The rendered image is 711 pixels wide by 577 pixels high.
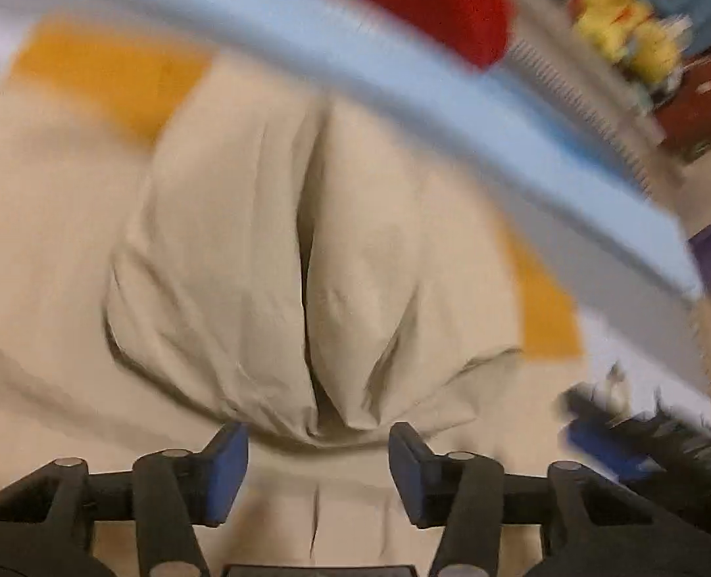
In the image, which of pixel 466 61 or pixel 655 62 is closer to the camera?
pixel 466 61

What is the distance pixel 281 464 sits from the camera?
235mm

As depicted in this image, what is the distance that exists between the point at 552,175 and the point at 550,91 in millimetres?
495

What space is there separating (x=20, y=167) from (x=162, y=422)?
0.159 metres

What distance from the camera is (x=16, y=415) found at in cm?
16.8

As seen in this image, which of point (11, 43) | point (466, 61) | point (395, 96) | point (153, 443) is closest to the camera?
point (153, 443)

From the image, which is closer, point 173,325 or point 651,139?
point 173,325

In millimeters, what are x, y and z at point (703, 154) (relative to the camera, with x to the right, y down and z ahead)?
(1106, -440, 1226)

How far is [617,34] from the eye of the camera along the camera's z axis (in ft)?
3.499

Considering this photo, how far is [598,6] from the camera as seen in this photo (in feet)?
3.525

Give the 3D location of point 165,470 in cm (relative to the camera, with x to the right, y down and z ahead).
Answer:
(-3.9, 3.7, 9.0)

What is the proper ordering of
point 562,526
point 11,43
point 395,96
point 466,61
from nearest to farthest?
point 562,526 < point 11,43 < point 395,96 < point 466,61

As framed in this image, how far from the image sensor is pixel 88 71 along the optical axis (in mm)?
267

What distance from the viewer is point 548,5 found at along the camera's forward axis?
1108 millimetres

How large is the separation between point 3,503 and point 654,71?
5.141 feet

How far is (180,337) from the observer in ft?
0.711

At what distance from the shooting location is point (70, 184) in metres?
0.229

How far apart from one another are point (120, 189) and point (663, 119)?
1532mm

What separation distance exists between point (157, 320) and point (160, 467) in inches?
5.37

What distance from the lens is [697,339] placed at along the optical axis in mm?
878

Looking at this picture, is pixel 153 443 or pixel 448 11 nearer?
pixel 153 443

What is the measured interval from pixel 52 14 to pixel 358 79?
0.320m

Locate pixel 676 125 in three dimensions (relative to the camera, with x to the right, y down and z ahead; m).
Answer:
(0.973, -0.504, 1.192)
